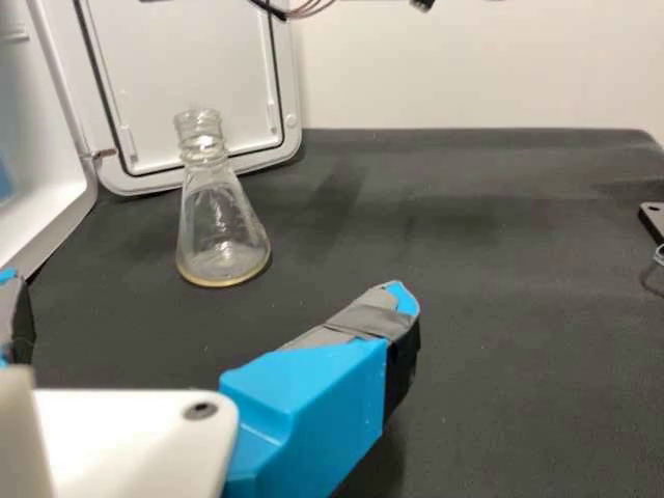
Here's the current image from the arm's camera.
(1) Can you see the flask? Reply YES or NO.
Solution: YES
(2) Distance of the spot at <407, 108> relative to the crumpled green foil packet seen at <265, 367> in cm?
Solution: I can't tell, because I don't see any crumpled green foil packet.
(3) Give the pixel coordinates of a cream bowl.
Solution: This image doesn't seem to have a cream bowl in it.
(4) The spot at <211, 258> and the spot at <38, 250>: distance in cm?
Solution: About 17.0cm
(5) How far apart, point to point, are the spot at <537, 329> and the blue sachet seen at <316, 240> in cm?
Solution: No blue sachet in view, so I can't say.
